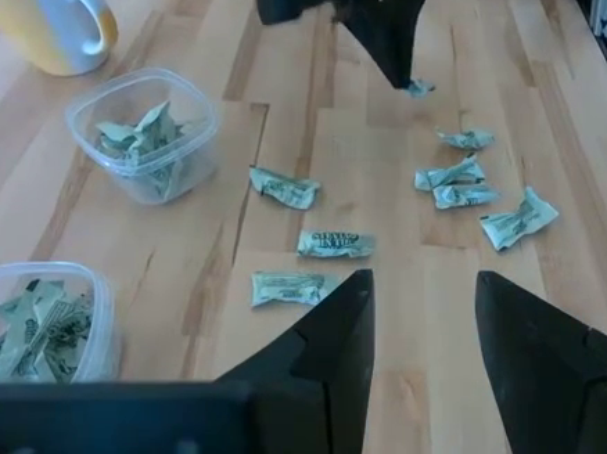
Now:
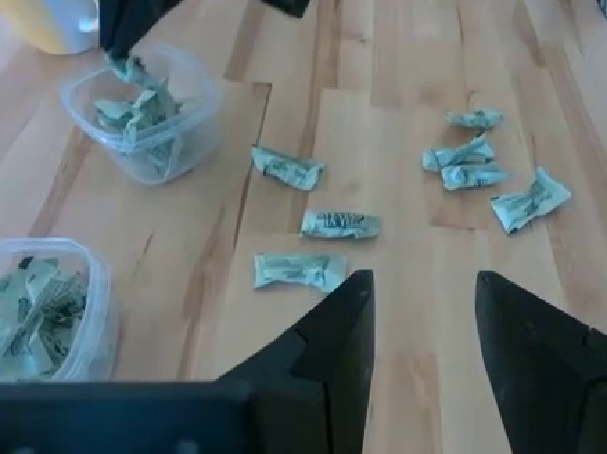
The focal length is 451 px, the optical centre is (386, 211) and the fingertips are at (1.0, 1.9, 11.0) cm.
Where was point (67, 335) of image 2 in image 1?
[71, 354]
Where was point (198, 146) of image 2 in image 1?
[198, 167]
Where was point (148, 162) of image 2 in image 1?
[150, 184]
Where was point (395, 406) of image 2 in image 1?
[387, 421]
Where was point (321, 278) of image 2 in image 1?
[316, 297]
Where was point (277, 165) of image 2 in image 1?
[275, 185]
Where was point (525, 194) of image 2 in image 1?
[515, 213]
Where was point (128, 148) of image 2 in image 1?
[130, 172]
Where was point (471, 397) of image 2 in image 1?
[463, 410]
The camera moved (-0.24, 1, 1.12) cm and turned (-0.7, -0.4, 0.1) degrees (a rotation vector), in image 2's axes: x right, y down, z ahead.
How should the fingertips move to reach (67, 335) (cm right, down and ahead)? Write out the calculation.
Same point in image 1: (71, 354)
Lens distortion: small
With the camera's turn undone = (71, 354) rotated by (0.7, 0.4, -0.1) degrees = (77, 348)
Parallax in y = 348 − 335 = 13 px
Pixels from centre = 348 − 211 = 137 px
Depth = (focal length × move down − pixels from centre × move ahead) ÷ parallax = (451 × 1 − 137 × 1.12) ÷ 13 = (451 − 153.44) ÷ 13 = 297.56 ÷ 13 = 22.9 cm
Right of the camera ≈ -16.5 cm
Down from the camera ≈ 6.4 cm
From the fingertips = (right, down, depth) − fingertips = (-16.5, 6.4, 22.9) − (1.0, 1.9, 11.0) = (-17.5, 4.5, 11.9) cm
Would closing now pinch that exact spot? no
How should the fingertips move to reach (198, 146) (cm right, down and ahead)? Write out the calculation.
Same point in image 1: (198, 167)
Lens distortion: small
With the camera's turn undone = (198, 167) rotated by (0.7, 0.4, -0.1) degrees = (201, 162)
Parallax in y = 162 − 146 = 16 px
Pixels from centre = 162 − 211 = -49 px
Depth = (focal length × move down − pixels from centre × move ahead) ÷ parallax = (451 × 1 − (-49) × 1.12) ÷ 16 = (451 − (-54.88)) ÷ 16 = 505.88 ÷ 16 = 31.6 cm
Right of the camera = (x − centre x) × depth ÷ focal length = (198 − 386) × 31.6 ÷ 451 = -13.2 cm
Down from the camera = (y − centre y) × depth ÷ focal length = (146 − 211) × 31.6 ÷ 451 = -4.6 cm
From the fingertips = (right, down, depth) − fingertips = (-13.2, -4.6, 31.6) − (1.0, 1.9, 11.0) = (-14.2, -6.5, 20.6) cm
Would closing now pinch that exact spot? no
